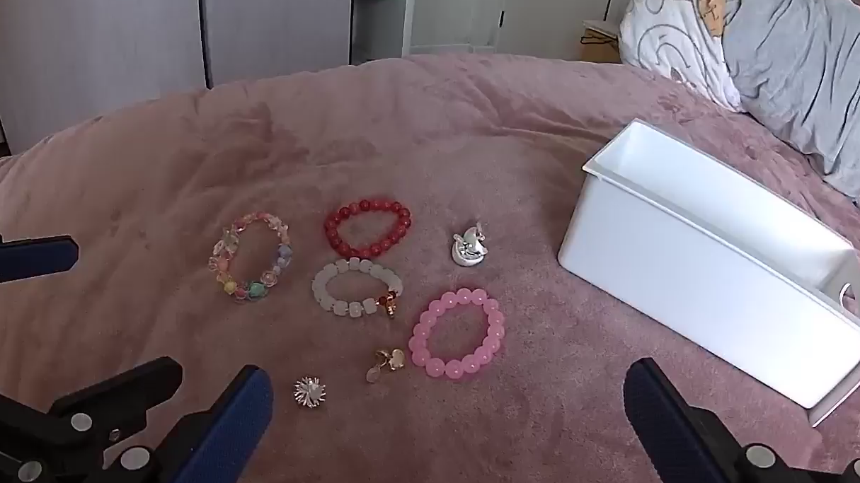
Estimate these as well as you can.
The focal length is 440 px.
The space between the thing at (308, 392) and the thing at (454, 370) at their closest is 0.063 m.
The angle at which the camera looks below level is 43°.
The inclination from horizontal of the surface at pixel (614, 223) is 87°.
